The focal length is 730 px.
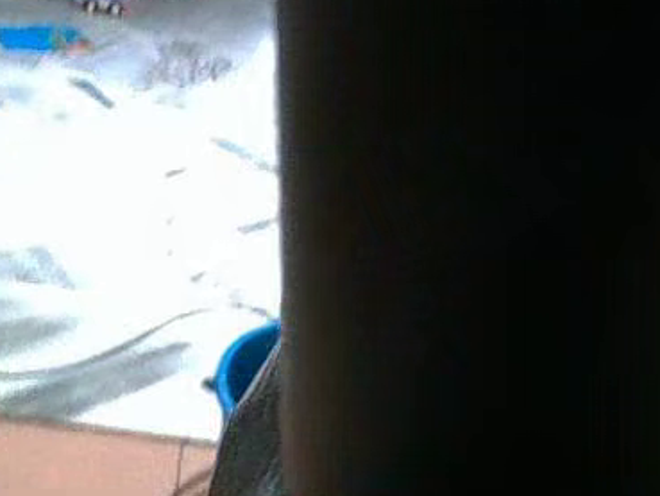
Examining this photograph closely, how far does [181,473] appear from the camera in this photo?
1069 millimetres

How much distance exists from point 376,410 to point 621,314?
1.04 inches

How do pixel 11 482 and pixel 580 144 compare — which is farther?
pixel 11 482

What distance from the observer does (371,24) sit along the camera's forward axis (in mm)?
66

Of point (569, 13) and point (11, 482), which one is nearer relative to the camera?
point (569, 13)

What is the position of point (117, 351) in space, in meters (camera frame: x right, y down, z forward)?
(-0.355, 0.172, 1.244)

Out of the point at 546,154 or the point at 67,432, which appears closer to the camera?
the point at 546,154

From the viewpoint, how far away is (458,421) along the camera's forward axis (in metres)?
0.071

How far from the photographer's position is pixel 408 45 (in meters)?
0.065

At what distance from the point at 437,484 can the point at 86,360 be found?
3.993ft

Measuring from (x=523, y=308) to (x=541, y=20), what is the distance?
0.084 feet

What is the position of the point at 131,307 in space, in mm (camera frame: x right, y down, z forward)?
(-360, 106, 1349)

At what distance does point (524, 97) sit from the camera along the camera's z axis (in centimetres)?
6.4

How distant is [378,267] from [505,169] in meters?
0.016

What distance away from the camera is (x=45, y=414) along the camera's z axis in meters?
1.101

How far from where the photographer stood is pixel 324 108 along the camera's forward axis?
70mm

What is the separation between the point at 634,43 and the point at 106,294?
137.3 cm

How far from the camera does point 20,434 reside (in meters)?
1.058

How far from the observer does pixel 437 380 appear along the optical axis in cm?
7.1

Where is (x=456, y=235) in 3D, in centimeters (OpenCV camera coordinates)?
(1.2, -0.1, 6.7)

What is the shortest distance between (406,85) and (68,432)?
3.676ft
